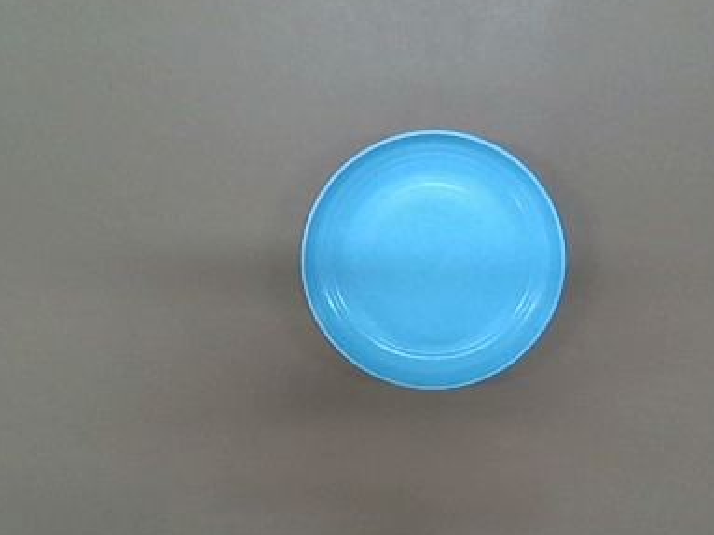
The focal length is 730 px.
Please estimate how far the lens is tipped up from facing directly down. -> 13°
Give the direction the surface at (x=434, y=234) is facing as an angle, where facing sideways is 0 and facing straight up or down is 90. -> 90°
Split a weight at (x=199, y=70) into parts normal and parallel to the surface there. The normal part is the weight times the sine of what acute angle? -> 90°
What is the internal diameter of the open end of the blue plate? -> 18.5 cm
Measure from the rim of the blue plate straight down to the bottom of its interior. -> 1.8 cm
